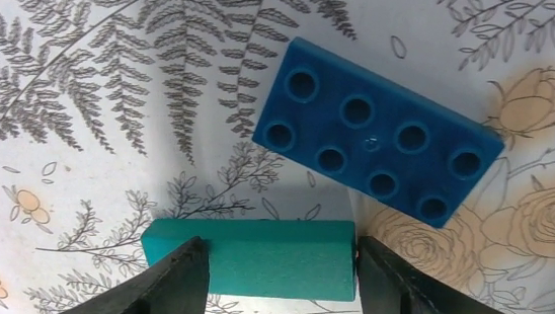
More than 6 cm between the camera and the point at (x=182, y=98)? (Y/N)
Y
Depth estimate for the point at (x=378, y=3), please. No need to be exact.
12 cm
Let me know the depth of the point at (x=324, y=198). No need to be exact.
15 cm
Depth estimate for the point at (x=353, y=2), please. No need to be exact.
12 cm
